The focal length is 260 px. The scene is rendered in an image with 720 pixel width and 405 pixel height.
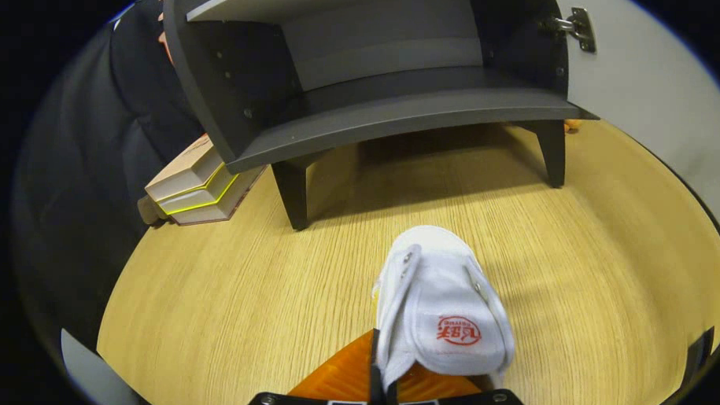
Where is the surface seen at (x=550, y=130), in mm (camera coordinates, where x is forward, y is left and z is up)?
(218, -206, 100)

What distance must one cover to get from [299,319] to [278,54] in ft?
1.33

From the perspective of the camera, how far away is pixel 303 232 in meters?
0.29

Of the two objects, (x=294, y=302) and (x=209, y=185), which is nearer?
(x=294, y=302)

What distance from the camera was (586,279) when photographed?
0.479 ft

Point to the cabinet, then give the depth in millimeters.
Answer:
(374, 104), 243 millimeters

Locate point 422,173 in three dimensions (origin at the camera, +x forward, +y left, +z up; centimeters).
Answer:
(32.4, -7.9, 4.4)

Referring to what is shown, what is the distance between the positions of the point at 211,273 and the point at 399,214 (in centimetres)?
24.9

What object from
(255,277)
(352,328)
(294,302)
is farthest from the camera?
(255,277)

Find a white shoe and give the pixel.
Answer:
(441, 305)

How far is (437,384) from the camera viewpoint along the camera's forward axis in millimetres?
74

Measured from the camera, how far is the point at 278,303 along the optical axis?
217mm

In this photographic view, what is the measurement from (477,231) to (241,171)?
0.23 meters

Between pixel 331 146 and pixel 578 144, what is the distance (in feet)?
1.33

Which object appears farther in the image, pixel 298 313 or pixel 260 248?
pixel 260 248

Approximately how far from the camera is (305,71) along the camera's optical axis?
393mm

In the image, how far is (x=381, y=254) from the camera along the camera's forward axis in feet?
0.77

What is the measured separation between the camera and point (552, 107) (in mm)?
171

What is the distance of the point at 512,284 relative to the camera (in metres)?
0.17

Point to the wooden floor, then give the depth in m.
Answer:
[224,289], 0.250 m
